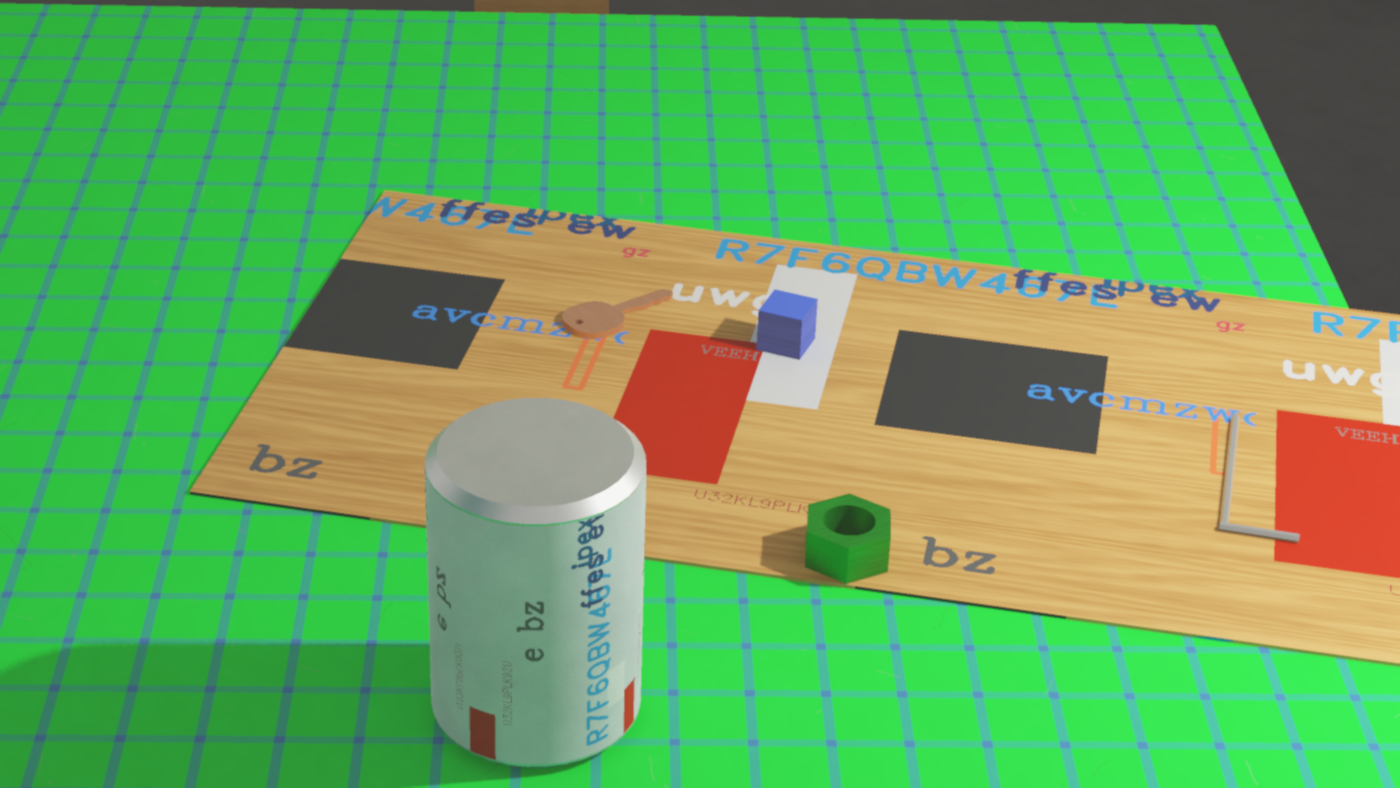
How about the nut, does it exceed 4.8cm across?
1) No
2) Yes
1
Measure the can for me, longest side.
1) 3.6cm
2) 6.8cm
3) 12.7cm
3
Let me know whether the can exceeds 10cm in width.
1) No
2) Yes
1
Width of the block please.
2.5cm
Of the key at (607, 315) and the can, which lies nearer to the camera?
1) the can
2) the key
1
